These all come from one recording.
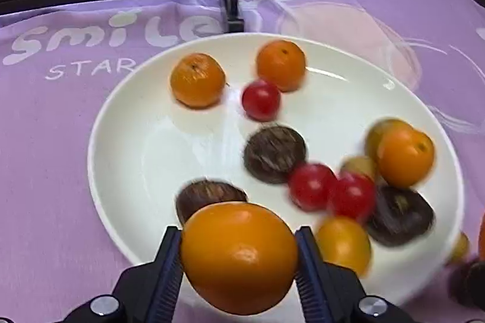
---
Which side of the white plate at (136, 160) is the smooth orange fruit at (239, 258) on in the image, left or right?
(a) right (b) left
a
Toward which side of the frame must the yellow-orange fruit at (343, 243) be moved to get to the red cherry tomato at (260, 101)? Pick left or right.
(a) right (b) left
b
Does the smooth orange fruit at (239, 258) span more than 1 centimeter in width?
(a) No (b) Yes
b
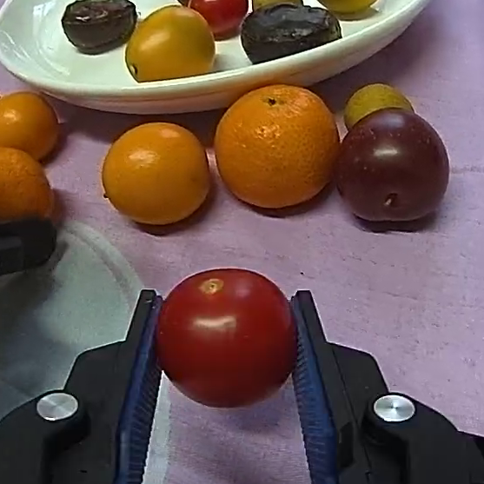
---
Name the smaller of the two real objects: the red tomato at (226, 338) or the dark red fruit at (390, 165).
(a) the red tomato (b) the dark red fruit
a
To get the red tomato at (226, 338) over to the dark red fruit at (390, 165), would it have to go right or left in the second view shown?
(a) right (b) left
a
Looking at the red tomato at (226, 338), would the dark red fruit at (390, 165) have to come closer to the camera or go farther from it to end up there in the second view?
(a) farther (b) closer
b
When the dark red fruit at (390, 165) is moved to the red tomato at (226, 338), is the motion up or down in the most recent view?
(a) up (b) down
b
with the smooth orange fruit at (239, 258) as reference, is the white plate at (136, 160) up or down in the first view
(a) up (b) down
a
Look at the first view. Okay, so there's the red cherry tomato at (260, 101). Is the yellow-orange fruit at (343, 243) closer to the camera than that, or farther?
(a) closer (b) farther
a
